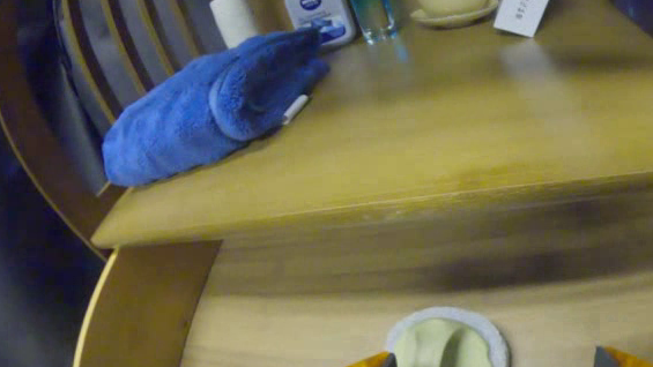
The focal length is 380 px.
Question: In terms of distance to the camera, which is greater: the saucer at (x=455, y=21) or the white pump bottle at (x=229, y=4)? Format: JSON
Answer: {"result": "white pump bottle"}

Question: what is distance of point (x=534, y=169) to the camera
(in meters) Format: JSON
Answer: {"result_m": 0.133}

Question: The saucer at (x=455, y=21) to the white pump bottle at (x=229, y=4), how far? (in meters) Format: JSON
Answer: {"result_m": 0.262}

